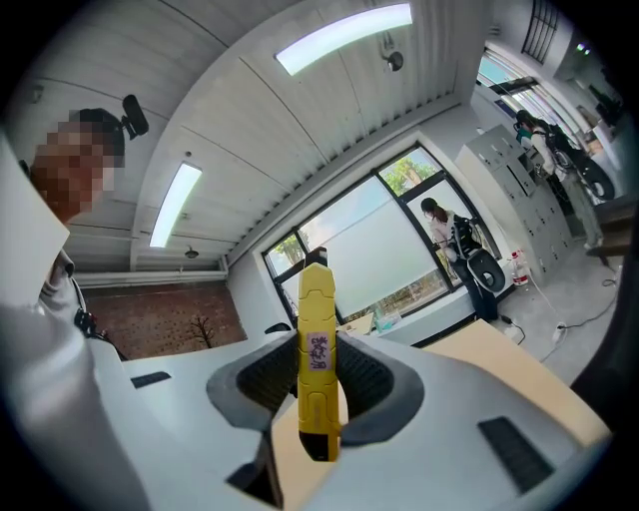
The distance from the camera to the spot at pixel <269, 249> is 3.236m.
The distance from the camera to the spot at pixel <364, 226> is 2.419m.
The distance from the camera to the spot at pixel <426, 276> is 2.014m.
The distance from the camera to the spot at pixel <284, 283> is 3.108m.
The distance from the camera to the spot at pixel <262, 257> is 3.207m.
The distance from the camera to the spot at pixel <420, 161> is 1.979m.
